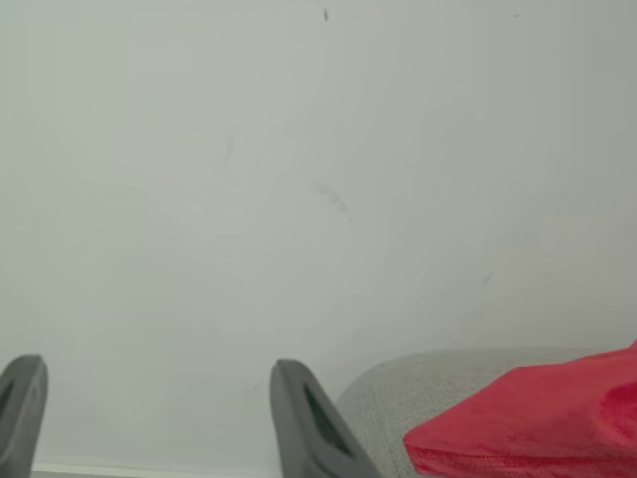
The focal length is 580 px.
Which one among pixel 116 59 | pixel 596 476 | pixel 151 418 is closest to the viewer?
pixel 596 476

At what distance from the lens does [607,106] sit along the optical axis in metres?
0.597

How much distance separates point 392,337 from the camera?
0.653 m

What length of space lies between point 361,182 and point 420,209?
0.063 metres

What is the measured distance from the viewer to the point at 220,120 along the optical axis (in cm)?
56.7

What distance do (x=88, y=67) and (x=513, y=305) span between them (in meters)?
0.488

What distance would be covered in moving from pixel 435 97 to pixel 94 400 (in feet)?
1.604

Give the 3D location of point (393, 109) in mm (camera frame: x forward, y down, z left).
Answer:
(581, -116, -61)

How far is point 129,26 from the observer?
534 millimetres

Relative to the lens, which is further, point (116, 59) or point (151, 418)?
point (151, 418)

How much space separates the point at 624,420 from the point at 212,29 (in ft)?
1.454

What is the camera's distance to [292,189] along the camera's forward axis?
1.950 feet

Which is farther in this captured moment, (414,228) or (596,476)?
(414,228)

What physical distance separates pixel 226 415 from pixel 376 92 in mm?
384

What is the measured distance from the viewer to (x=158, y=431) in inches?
26.21

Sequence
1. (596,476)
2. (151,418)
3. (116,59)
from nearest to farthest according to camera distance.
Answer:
(596,476) < (116,59) < (151,418)

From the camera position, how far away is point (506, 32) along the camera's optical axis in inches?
22.44

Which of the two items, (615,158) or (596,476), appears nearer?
(596,476)

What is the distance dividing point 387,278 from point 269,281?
0.396 ft

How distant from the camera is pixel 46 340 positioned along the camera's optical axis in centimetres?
61.3

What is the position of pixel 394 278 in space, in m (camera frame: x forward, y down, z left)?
(0.632, 0.042, -0.073)

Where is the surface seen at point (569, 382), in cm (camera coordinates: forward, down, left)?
(29.4, 6.8, -11.4)

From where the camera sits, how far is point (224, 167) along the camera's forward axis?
58.1 cm
